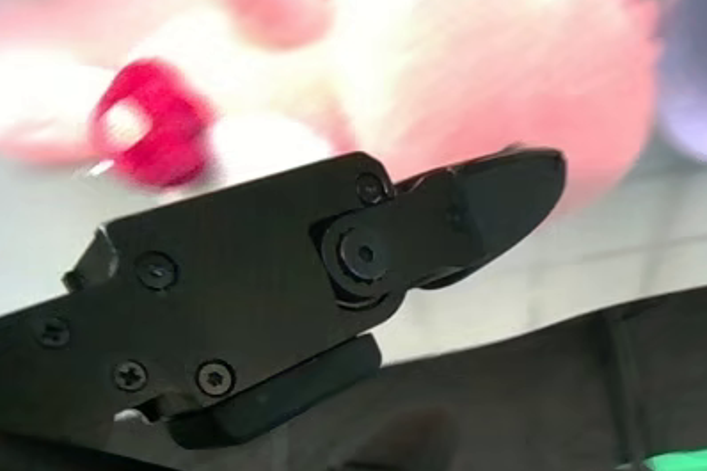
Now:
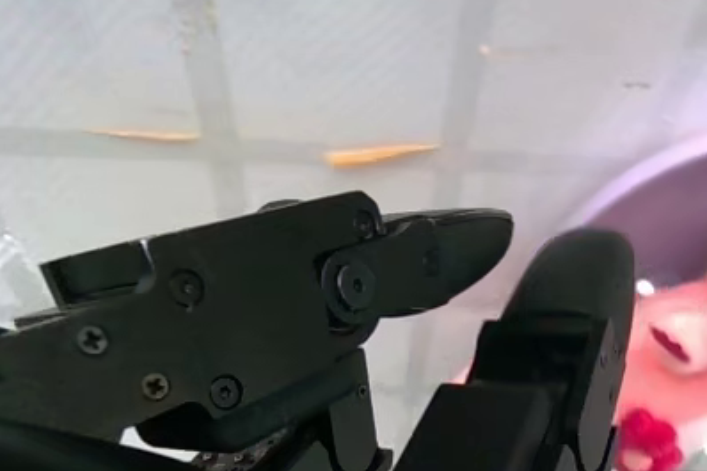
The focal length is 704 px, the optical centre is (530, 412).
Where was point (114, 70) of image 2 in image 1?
out of view
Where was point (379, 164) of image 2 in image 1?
out of view
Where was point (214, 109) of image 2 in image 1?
out of view
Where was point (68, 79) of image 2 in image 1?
out of view
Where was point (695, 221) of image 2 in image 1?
out of view
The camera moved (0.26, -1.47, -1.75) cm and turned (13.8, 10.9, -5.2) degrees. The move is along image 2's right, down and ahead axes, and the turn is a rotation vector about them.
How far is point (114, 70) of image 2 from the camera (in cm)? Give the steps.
In image 1: out of view, so can't triangulate
Depth by eye ≈ 22.5 cm
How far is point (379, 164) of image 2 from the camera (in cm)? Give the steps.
In image 1: out of view, so can't triangulate
Depth by eye ≈ 28.2 cm
